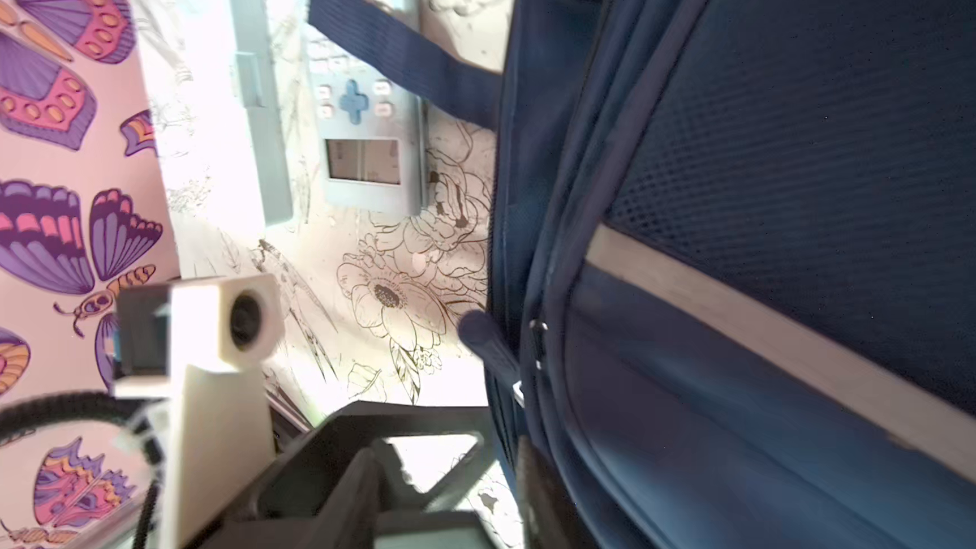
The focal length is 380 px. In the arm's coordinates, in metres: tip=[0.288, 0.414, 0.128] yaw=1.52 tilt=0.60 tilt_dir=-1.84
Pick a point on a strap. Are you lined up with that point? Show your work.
Strap: pixel (400, 59)
Where the gripper would land if lowered vertically: (521, 377)
Offset right in the image ~ -0.094 m
Offset up in the image ~ 0.102 m
Image right, in the arm's axes = (cos(yaw), sin(yaw)) = (cos(1.52), sin(1.52)) = (0.051, 0.999)
Image up, in the arm's axes = (-sin(yaw), cos(yaw)) = (-0.999, 0.051)
Move = offset right * image right + offset up * image up = -0.094 * (0.051, 0.999) + 0.102 * (-0.999, 0.051) = (-0.107, -0.089) m
Target = tip + move = (0.288, 0.414) + (-0.107, -0.089) = (0.181, 0.325) m
Length of the move = sqrt((-0.107)**2 + (-0.089)**2) = 0.139 m
Lined up (within 0.02 m)? 0.139 >= 0.02, so no
